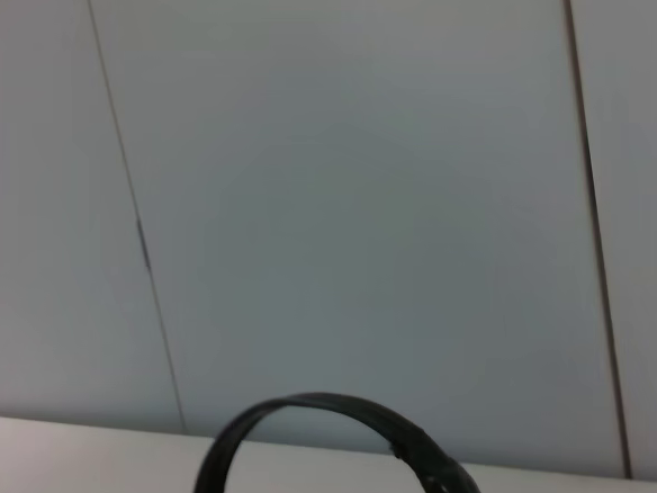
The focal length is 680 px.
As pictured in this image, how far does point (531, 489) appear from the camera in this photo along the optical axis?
0.43 meters

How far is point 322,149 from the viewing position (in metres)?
0.51

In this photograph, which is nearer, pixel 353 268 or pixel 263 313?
pixel 353 268

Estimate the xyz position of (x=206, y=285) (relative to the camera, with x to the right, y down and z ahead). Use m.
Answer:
(-0.107, 0.034, 0.599)

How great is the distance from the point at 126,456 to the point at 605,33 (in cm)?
50.1

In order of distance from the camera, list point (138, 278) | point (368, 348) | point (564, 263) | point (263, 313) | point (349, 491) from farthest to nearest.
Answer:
point (138, 278) → point (263, 313) → point (368, 348) → point (349, 491) → point (564, 263)

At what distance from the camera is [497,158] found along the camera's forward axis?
0.43 metres

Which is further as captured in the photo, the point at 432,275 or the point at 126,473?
the point at 126,473

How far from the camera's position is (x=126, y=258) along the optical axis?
643 millimetres

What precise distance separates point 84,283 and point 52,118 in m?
0.16

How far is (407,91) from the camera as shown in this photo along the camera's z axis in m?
0.46

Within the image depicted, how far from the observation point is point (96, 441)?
0.65 m

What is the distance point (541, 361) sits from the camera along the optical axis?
0.45 metres

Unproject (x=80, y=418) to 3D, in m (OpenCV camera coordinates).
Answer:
(-0.261, 0.181, 0.732)

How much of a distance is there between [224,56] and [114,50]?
0.390ft

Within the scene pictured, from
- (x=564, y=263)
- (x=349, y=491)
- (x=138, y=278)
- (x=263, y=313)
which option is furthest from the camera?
(x=138, y=278)

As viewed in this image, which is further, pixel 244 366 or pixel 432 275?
pixel 244 366

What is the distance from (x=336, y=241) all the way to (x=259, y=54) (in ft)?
0.50

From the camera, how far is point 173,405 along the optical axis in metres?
0.66

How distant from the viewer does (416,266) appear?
0.48 metres

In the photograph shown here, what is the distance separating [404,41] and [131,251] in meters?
0.33

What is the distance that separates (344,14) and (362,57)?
0.106 feet

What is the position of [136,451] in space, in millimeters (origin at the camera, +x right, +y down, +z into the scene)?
(-169, 181, 609)
